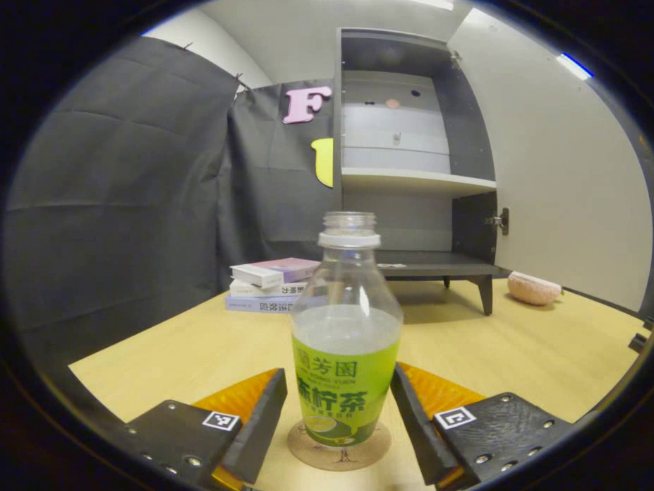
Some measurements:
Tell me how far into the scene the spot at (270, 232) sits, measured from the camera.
1028 millimeters
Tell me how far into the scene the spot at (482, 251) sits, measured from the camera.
451 millimeters
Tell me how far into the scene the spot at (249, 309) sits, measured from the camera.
514 millimeters
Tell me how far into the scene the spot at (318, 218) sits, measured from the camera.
1007 millimeters
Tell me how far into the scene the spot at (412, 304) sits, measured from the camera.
527 millimeters
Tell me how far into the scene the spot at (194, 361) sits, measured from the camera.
270 millimeters
